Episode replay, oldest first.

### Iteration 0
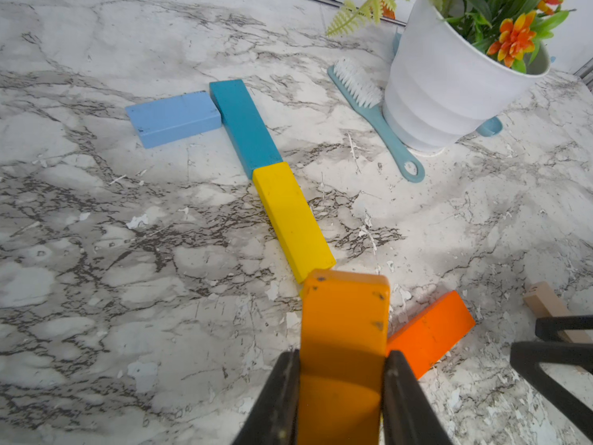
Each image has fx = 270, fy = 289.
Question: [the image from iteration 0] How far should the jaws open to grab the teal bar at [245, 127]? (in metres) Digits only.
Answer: 0.031


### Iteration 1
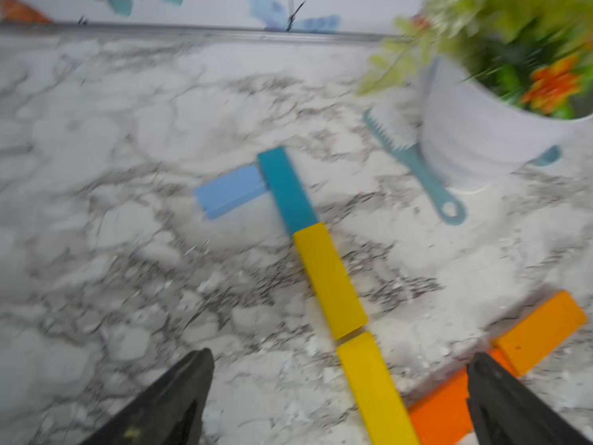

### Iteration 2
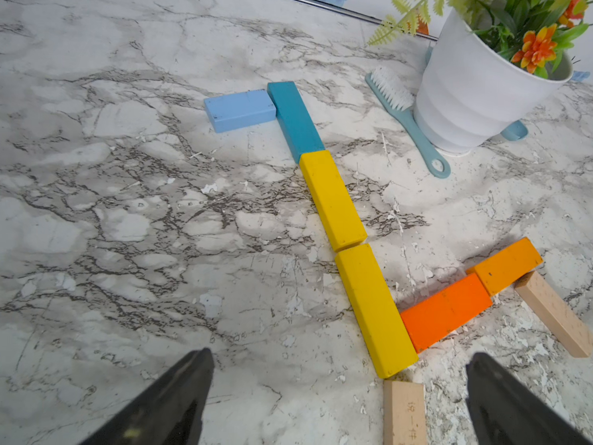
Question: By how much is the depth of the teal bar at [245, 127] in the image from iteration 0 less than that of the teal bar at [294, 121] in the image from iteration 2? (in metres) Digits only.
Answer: 0.041

